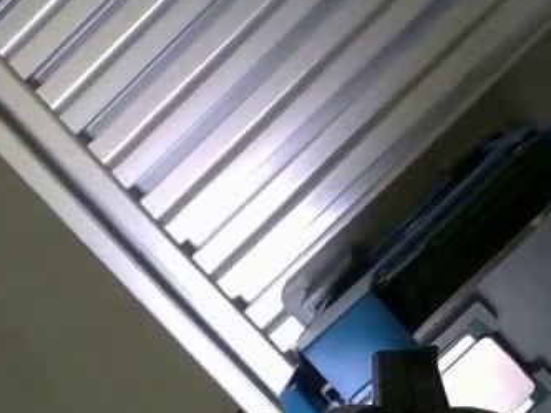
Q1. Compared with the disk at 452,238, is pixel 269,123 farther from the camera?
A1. Yep.

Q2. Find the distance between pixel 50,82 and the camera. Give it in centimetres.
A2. Maybe 36.6 cm.

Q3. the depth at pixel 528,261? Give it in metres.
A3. 0.332 m from the camera.

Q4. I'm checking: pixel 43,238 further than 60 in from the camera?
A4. Nope.

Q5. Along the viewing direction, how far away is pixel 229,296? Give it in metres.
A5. Roughly 0.361 m.

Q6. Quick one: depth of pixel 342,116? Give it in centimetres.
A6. About 34.4 cm from the camera.

